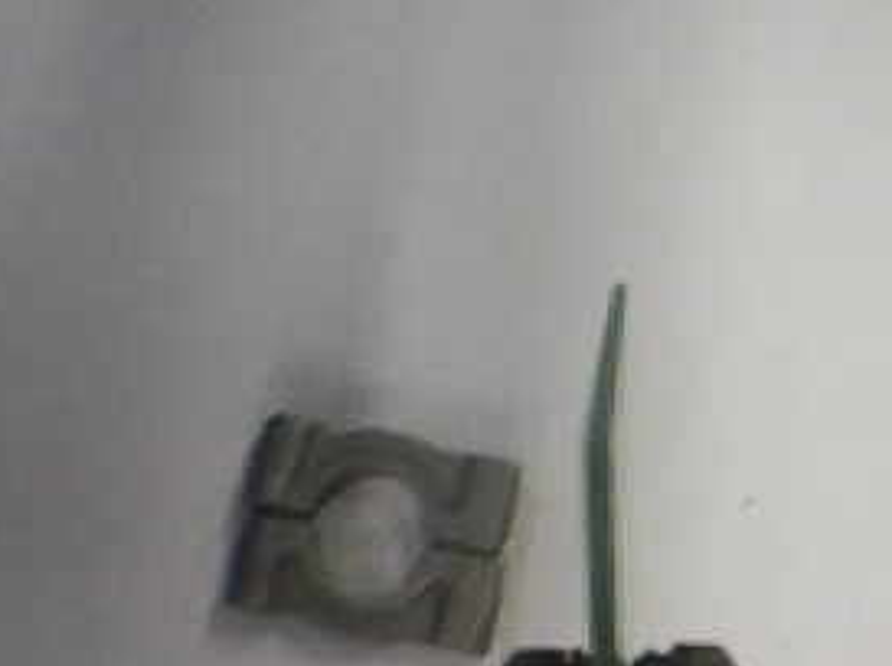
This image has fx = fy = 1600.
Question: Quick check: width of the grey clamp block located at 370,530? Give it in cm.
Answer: 5.1 centimetres

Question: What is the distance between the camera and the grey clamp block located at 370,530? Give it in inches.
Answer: 12.6 inches

